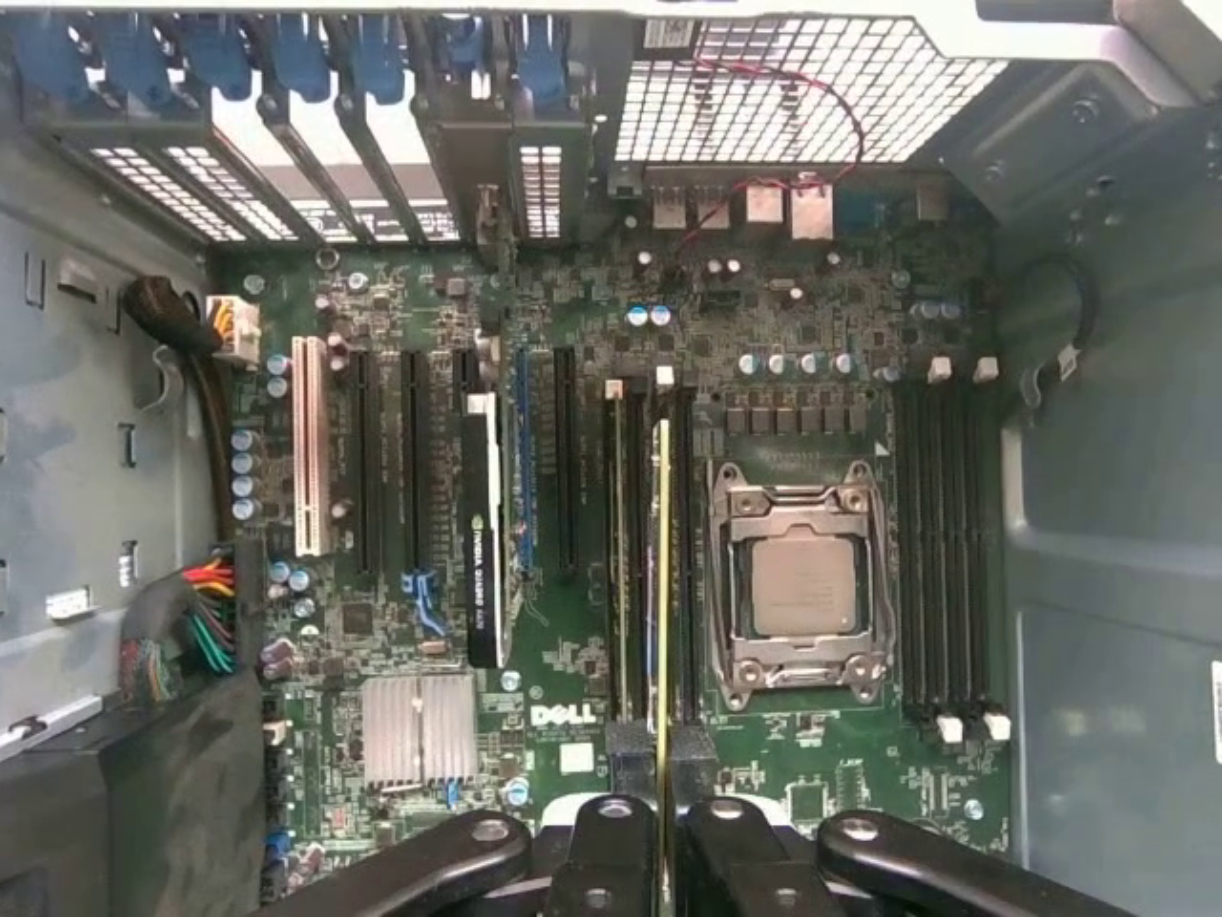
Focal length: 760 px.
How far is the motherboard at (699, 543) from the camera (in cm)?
31.5
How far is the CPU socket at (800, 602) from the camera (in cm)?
31.4
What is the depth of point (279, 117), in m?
0.204
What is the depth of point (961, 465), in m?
0.324
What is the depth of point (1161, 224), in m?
0.235
